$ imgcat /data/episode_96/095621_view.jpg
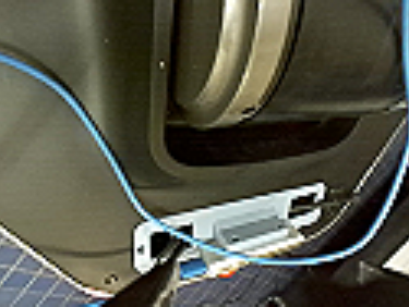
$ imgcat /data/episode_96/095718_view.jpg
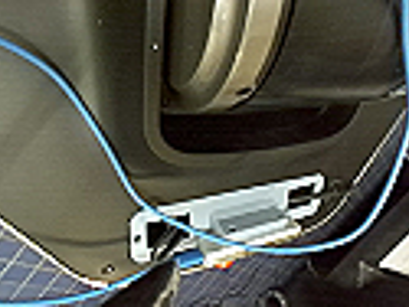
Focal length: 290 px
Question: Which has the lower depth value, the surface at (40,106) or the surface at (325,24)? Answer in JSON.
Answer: {"value": "surface at (325,24)"}

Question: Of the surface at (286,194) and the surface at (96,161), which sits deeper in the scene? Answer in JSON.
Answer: {"value": "surface at (286,194)"}

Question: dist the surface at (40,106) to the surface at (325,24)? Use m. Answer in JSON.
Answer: {"value_m": 0.164}

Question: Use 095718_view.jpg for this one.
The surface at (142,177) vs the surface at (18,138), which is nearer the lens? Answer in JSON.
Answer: {"value": "surface at (18,138)"}

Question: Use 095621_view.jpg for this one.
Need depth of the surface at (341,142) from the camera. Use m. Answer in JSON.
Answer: {"value_m": 0.278}

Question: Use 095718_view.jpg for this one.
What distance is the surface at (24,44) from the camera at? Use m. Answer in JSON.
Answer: {"value_m": 0.165}

